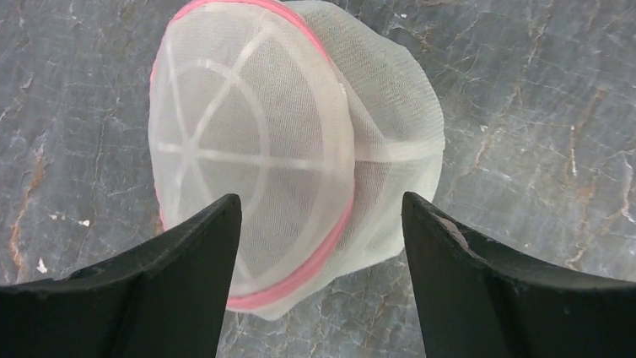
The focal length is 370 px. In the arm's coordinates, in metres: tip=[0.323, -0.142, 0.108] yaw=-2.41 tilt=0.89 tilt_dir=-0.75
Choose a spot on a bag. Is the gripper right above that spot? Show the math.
Bag: at (297, 115)
Where the gripper would land: (324, 197)
Offset right in the picture ≈ -0.012 m
Offset up in the picture ≈ 0.038 m
Picture right, in the arm's axes = (cos(yaw), sin(yaw)) = (cos(-2.41), sin(-2.41)) = (-0.744, -0.668)
Picture up, in the arm's axes = (-sin(yaw), cos(yaw)) = (0.668, -0.744)
Move = offset right × picture right + offset up × picture up = -0.012 × (-0.744, -0.668) + 0.038 × (0.668, -0.744) = (0.034, -0.020) m
Goal = tip + move = (0.323, -0.142) + (0.034, -0.020) = (0.357, -0.162) m
Length of the move = √(0.034² + (-0.020)²) = 0.039 m
Lined up (within 0.02 m)? 0.039 ≥ 0.02, so no
